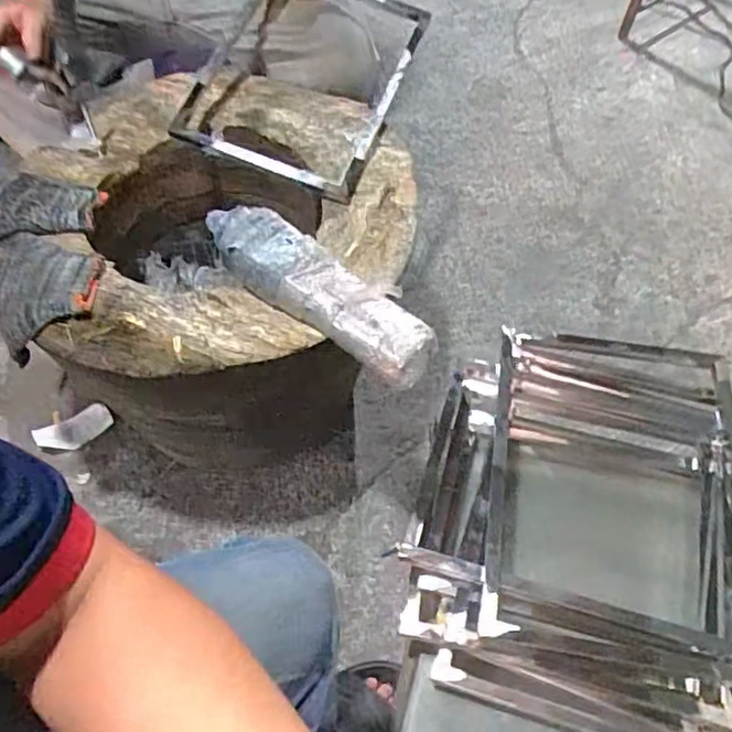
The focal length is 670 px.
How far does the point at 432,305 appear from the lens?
4.142 ft

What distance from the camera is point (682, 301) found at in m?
1.249

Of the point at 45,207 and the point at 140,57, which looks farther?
the point at 140,57

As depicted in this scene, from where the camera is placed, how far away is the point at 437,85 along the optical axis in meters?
1.683

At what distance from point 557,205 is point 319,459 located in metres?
0.752

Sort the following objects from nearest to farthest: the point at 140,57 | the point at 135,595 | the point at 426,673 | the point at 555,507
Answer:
the point at 135,595 → the point at 426,673 → the point at 555,507 → the point at 140,57

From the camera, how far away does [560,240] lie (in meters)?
1.337

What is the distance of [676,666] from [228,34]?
1090mm

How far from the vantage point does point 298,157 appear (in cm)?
93.4

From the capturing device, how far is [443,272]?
4.386 ft

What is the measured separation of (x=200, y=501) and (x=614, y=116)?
50.21 inches

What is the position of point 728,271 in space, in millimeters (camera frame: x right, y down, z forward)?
(694, -181, 1287)

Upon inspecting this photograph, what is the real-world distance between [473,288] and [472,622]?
756 millimetres

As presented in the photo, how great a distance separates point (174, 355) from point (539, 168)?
1041mm

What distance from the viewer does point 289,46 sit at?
3.323ft

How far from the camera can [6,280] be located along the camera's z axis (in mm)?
774

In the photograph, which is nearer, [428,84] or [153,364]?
[153,364]

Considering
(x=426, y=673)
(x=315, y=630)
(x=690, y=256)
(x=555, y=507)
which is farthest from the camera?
(x=690, y=256)

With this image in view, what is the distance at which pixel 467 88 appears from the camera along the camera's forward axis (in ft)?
5.367

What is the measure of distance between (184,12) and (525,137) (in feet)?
2.539

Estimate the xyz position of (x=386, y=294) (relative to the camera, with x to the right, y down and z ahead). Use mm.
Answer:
(21, -75, 707)

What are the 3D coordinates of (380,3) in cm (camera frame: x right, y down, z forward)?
(2.3, -56.2, 104.2)
